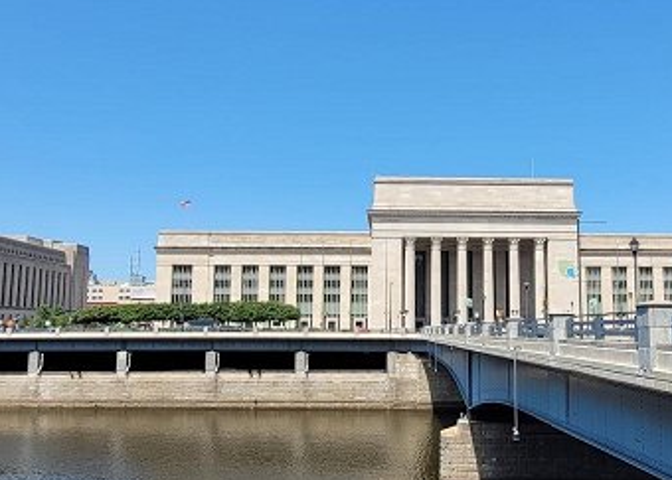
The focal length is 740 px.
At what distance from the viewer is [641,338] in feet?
45.5

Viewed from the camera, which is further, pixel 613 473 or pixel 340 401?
pixel 340 401

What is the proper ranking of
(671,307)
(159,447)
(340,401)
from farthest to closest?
(340,401) → (159,447) → (671,307)

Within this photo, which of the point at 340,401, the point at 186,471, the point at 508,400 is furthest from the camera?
the point at 340,401

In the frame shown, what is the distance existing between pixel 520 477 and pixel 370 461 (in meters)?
12.7

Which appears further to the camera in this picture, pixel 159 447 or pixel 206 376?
pixel 206 376

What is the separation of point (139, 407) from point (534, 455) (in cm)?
4351

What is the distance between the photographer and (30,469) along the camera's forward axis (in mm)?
42062

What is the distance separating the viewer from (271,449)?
1842 inches

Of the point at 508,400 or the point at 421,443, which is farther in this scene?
the point at 421,443

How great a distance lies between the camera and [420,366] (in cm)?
6703

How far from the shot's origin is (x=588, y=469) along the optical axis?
98.9ft

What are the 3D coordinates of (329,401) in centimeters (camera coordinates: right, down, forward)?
(-32, 1433, 6577)

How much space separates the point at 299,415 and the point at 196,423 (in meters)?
8.53

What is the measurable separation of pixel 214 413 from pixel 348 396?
449 inches

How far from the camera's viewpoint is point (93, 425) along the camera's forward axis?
5833 centimetres

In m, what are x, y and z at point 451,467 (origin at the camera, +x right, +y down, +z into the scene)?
(5.21, 10.11, 32.38)

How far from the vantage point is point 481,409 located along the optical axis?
34.3 metres

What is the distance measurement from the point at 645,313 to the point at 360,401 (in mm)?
53546

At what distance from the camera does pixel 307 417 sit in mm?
61249

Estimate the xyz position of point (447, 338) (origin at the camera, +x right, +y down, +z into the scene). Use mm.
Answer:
(7065, 6192, 45443)

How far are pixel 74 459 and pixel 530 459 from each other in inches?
1064

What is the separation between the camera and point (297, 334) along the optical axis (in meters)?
69.0
